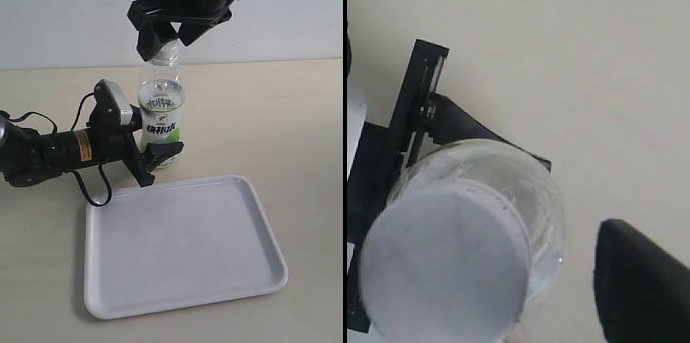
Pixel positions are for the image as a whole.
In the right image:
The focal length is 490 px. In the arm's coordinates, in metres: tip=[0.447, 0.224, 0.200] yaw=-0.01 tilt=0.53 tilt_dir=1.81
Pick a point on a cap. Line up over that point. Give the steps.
Cap: at (446, 271)
Going straight down, the gripper lands at: (470, 257)
Offset right in the picture: about -0.004 m
Offset up in the picture: about -0.001 m
Picture right, in the arm's axes = (cos(yaw), sin(yaw)) = (cos(-0.01), sin(-0.01)) = (1.000, -0.010)
Picture up, in the arm's axes = (-sin(yaw), cos(yaw)) = (0.010, 1.000)
Move = offset right * picture right + offset up * picture up = -0.004 * (1.000, -0.010) + (-0.001) * (0.010, 1.000) = (-0.004, -0.001) m
New position = tip + move = (0.447, 0.224) + (-0.004, -0.001) = (0.443, 0.223) m
Distance to move = sqrt((-0.004)^2 + (-0.001)^2) = 0.004 m
Already lined up (within 0.02 m)? 0.004 < 0.02, so yes
